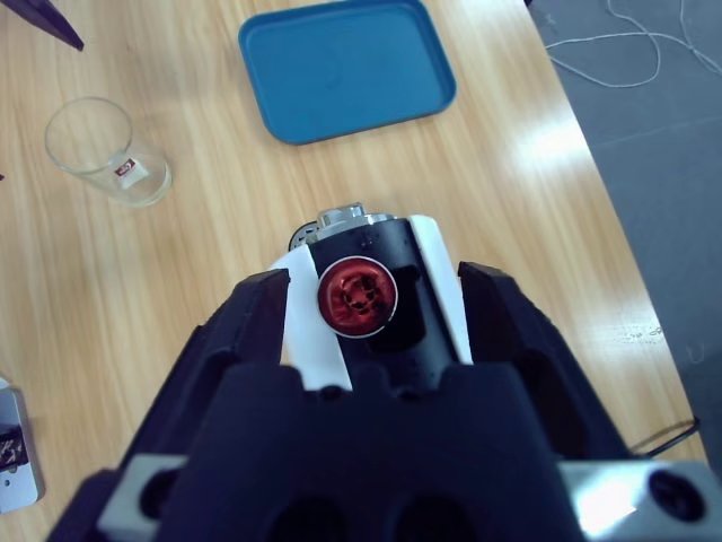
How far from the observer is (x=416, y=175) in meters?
0.41

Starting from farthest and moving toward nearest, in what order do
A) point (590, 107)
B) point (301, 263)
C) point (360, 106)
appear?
point (590, 107) > point (360, 106) > point (301, 263)

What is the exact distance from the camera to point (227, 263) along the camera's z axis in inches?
14.18

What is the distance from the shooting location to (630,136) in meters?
1.39

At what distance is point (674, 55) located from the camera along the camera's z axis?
4.973 feet

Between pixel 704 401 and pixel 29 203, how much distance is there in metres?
1.93

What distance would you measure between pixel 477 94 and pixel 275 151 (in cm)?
26.9

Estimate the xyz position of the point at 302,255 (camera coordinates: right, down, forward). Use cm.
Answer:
(-3.1, -1.4, 15.5)

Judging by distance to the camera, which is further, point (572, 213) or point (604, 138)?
point (604, 138)

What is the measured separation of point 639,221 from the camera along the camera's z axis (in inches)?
52.17

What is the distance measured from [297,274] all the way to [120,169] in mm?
238

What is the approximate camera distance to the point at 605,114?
4.569ft

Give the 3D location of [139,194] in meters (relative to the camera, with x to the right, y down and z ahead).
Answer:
(-0.233, -0.092, 0.335)

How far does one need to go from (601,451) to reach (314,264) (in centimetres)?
12.2

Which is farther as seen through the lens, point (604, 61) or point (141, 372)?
point (604, 61)

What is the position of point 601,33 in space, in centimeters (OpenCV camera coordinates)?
(104.3, -114.4, 147.1)

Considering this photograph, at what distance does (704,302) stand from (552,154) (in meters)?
1.43

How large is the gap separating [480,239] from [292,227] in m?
0.22

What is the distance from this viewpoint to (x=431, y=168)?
0.41 m

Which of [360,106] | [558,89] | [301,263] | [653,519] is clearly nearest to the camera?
[653,519]

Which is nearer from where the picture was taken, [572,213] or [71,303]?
[71,303]

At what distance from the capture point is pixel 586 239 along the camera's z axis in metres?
0.42

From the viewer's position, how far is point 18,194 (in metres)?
0.34
